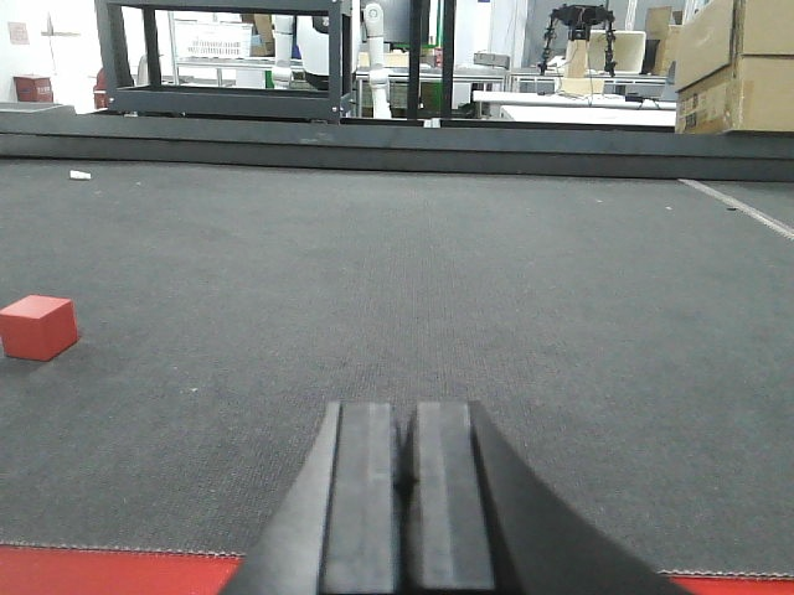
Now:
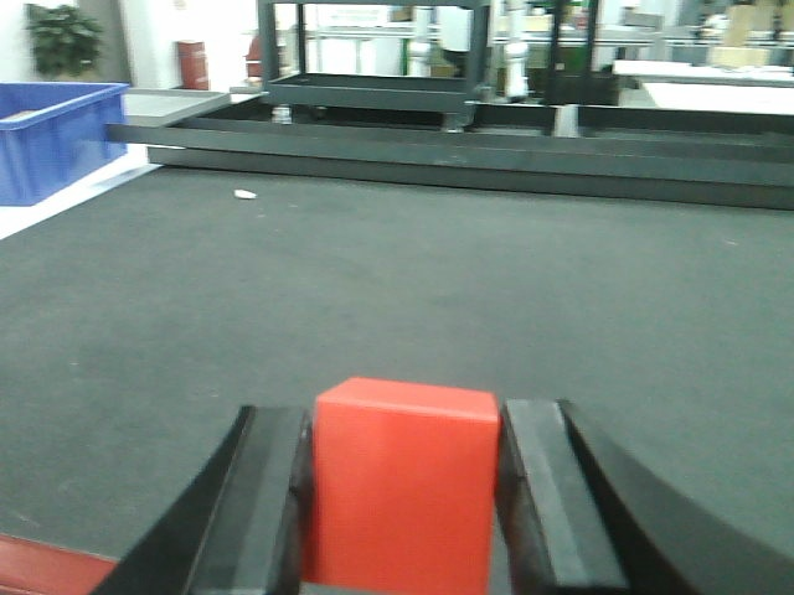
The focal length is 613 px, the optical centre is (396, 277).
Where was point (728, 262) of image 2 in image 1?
[600, 213]
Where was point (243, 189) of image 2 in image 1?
[78, 171]
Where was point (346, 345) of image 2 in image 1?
[199, 294]
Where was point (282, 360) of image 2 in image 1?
[114, 312]
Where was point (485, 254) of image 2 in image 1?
[359, 217]
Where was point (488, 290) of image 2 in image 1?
[364, 243]
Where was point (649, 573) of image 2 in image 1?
on the gripper
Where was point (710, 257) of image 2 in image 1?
[582, 211]
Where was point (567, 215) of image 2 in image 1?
[441, 186]
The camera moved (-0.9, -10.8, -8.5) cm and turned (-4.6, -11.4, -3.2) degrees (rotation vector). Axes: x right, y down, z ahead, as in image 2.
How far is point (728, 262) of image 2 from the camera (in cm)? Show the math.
Match in image 1: (600, 213)
Lens distortion: small
Without the rotation = (600, 213) rotated by (4.6, 11.4, 3.2) degrees = (756, 171)
Disparity in y = 171 - 262 = -91 px
Pixels from centre = 171 - 277 = -106 px
Depth = (focal length · move down - pixels from centre · move ahead) / disparity = (613 · (-10.8) - (-106) · (-8.5)) / (-91) = (-6620.4 - 901) / (-91) = -7521.4 / (-91) = 82.7 cm
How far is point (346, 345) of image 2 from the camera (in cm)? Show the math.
Match in image 1: (199, 294)
Lens distortion: small
Without the rotation = (199, 294) rotated by (4.6, 11.4, 3.2) degrees = (328, 238)
Disparity in y = 238 - 345 = -107 px
Pixels from centre = 238 - 277 = -39 px
Depth = (focal length · move down - pixels from centre · move ahead) / disparity = (613 · (-10.8) - (-39) · (-8.5)) / (-107) = (-6620.4 - 331.5) / (-107) = -6951.9 / (-107) = 65.0 cm
